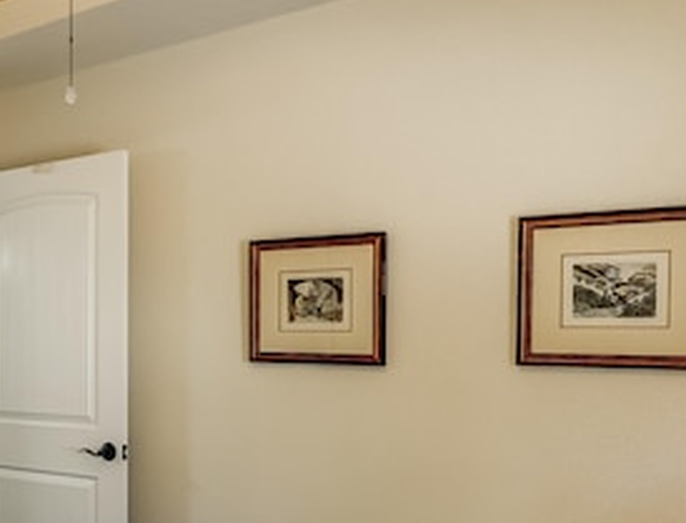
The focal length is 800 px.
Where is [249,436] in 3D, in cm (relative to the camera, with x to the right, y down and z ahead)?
(-33, 61, 274)

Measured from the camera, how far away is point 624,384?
2269 mm

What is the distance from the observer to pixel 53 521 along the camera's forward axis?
2.89 meters

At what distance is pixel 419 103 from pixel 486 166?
30 centimetres

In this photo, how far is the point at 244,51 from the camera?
287cm

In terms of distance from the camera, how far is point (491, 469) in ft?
7.80

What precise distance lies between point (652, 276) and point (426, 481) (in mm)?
848

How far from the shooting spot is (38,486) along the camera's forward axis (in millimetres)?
2950

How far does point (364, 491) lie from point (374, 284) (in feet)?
2.17

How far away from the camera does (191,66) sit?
2963 millimetres

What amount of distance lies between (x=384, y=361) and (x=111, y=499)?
115 centimetres

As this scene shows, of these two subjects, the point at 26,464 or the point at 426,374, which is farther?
the point at 26,464

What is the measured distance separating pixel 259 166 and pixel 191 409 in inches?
35.6

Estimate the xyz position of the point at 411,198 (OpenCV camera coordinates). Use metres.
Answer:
(0.20, -0.18, 2.57)

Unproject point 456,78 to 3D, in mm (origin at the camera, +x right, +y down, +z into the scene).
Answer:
(318, -527, 2548)

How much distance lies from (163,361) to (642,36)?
183 cm

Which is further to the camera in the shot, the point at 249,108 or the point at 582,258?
the point at 249,108

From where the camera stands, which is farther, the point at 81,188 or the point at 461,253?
the point at 81,188

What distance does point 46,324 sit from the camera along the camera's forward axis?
9.86 ft

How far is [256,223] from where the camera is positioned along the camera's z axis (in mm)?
2802

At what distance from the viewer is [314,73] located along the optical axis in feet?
9.02
